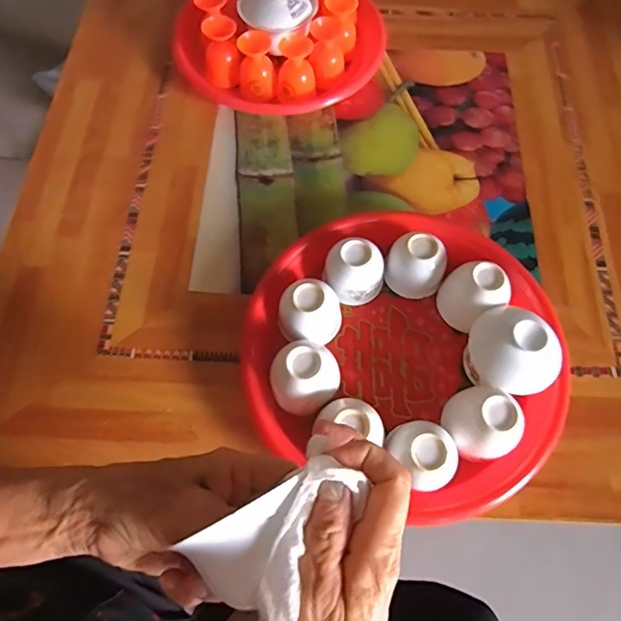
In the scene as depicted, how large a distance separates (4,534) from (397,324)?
314 millimetres

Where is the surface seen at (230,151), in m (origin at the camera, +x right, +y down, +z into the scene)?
(-0.083, -0.163, 0.524)

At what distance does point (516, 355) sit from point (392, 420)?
108mm

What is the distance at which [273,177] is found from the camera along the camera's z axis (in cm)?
51.4

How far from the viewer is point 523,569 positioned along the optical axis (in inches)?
33.96

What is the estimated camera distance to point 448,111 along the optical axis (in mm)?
552

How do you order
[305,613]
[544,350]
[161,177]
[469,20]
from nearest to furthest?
[305,613] < [544,350] < [161,177] < [469,20]

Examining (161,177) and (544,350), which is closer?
(544,350)

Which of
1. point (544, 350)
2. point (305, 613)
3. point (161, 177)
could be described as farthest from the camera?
point (161, 177)

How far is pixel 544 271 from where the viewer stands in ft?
1.55

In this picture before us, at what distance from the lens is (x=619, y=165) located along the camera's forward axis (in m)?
0.52

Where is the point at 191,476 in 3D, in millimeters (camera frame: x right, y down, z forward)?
(-65, 90, 278)

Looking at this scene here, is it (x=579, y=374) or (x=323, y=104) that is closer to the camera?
(x=579, y=374)

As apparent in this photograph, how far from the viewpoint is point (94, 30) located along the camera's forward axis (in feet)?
1.95

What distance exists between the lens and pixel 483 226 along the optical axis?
0.49 m

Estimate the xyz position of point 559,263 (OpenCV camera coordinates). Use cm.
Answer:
(23.1, -4.4, 47.4)

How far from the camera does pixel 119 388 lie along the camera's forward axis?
0.42m

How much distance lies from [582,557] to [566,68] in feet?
2.46

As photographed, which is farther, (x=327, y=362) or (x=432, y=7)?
(x=432, y=7)

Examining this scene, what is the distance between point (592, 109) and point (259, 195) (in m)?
0.37

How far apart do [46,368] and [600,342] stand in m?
0.47

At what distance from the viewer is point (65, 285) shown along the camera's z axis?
0.46 metres

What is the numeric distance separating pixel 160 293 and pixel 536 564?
792 mm
